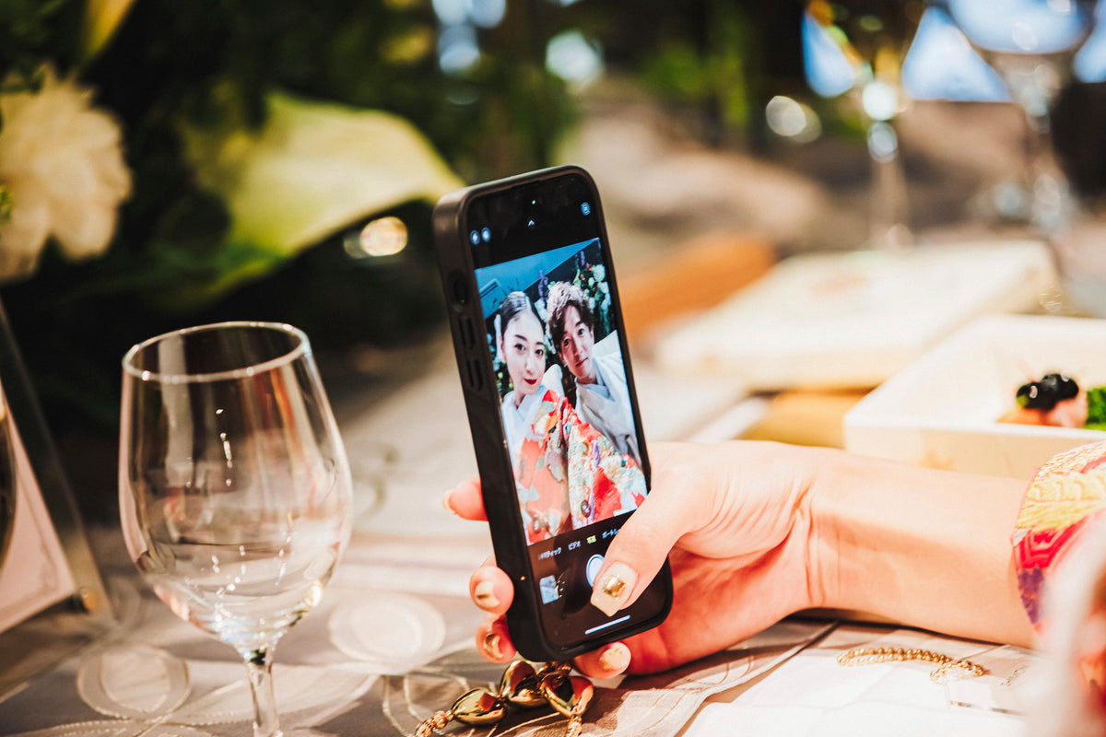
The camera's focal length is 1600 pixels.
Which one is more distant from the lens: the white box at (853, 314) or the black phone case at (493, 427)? the white box
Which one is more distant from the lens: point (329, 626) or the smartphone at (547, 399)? point (329, 626)
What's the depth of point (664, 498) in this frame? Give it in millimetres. around 501 millimetres
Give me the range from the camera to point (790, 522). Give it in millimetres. around 552 millimetres
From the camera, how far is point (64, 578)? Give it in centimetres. around 57.9 centimetres
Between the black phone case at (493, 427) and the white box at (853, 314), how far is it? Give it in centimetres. around 32.7 centimetres
